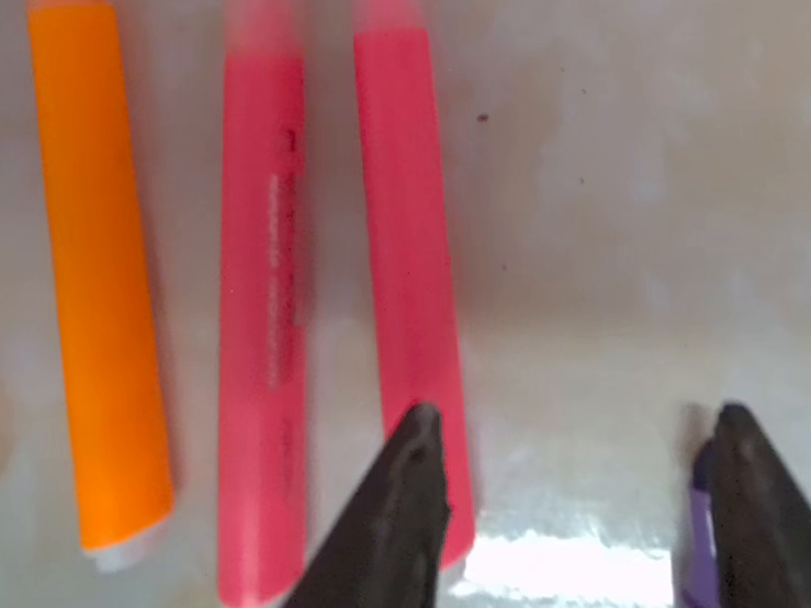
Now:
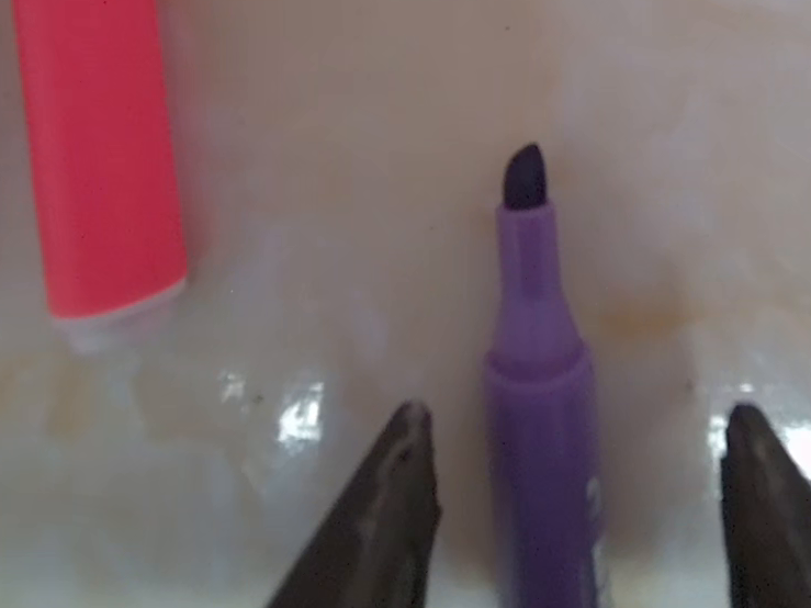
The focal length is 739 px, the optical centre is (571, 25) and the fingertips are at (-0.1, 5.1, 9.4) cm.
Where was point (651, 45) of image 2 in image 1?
[787, 357]
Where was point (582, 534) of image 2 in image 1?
out of view
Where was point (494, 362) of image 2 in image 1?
[687, 598]
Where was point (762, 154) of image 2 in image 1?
out of view
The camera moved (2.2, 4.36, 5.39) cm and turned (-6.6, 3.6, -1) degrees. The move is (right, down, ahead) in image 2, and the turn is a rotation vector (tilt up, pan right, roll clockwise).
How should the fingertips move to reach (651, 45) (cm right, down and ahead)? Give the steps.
Same point in image 1: (787, 357)
Lens distortion: small, but non-square pixels can throw off triangulation
Depth ≈ 10.6 cm
Right of the camera = (x − centre x) × depth / focal length = (651 − 571) × 10.6 / 739 = 1.1 cm
Down from the camera = (y − centre y) × depth / focal length = (45 − 25) × 10.6 / 739 = 0.3 cm
Offset = (right, down, depth) − fingertips = (1.1, 0.3, 10.6) − (-0.1, 5.1, 9.4) = (1.2, -4.8, 1.2) cm
Between the fingers? no
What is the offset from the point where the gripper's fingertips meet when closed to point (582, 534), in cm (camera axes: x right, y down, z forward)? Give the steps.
Same point in image 1: out of view, so can't triangulate
Depth ≈ 9.5 cm
Right of the camera ≈ 0.1 cm
Down from the camera ≈ 6.1 cm
Offset = (right, down, depth) − fingertips = (0.1, 6.1, 9.5) − (-0.1, 5.1, 9.4) = (0.2, 1.0, 0.1) cm
Between the fingers? yes
